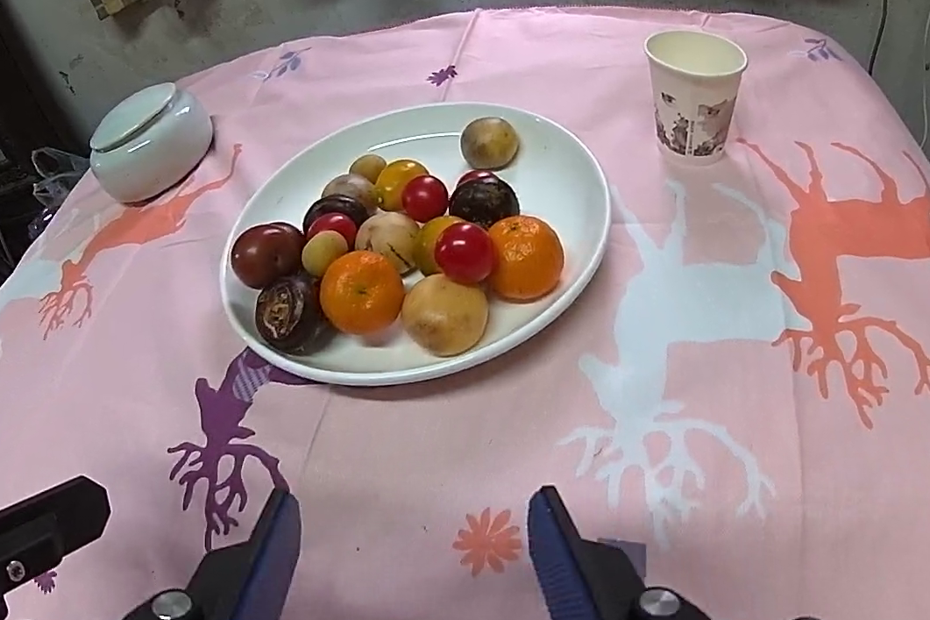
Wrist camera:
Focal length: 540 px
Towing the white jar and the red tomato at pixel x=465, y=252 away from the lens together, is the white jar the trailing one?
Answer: No.
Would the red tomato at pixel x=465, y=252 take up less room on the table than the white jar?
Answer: Yes.
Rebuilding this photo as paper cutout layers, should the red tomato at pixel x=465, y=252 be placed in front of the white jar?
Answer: Yes.
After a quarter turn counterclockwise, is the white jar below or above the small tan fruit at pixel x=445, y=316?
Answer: Below.
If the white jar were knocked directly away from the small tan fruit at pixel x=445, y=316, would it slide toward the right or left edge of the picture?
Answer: Left.
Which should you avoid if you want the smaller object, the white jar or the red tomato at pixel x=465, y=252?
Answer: The white jar.
